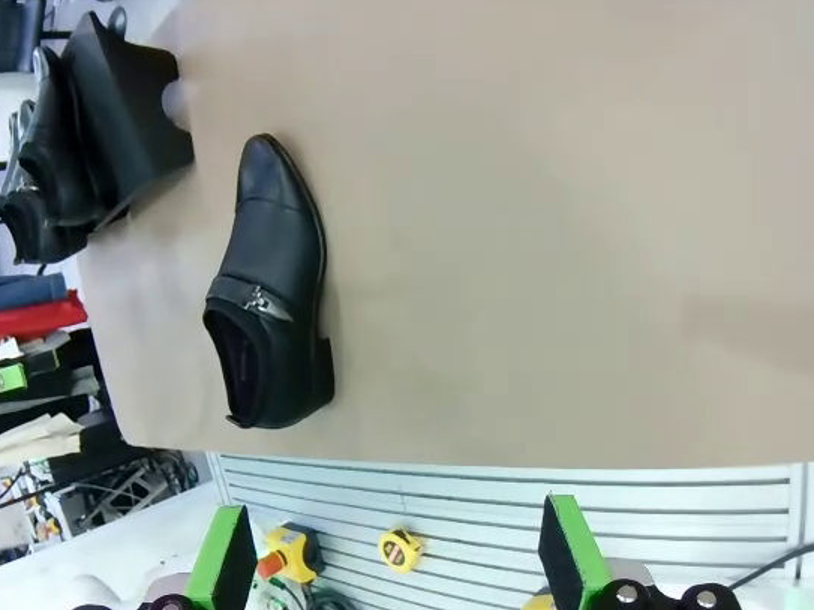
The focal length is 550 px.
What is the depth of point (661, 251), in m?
0.303
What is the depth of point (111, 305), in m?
0.874
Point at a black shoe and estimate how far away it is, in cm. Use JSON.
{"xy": [263, 297], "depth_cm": 46.2}
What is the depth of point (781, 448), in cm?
27.5
